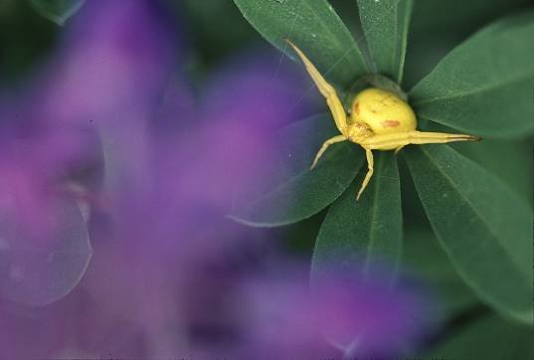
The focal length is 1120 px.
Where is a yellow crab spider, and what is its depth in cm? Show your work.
Pixel: (374, 120)
Edge pixels: (286, 39), (477, 140)
Apparent size = sqrt((477 - 286)^2 + (140 - 39)^2) = 216 px
True size ≈ 2.3 cm
Depth = focal length * true size / apparent size = 1120 * 2.3 / 216 = 11.9 cm
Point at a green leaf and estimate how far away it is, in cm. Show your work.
Pixel: (296, 175)
Edge pixels: (242, 222), (347, 142)
Apparent size = sqrt((347 - 242)^2 + (222 - 142)^2) = 132 px
True size ≈ 1.5 cm
Depth = focal length * true size / apparent size = 1120 * 1.5 / 132 = 12.7 cm
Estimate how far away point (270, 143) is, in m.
0.125
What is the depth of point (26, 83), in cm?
14.2
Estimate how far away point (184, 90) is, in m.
0.137
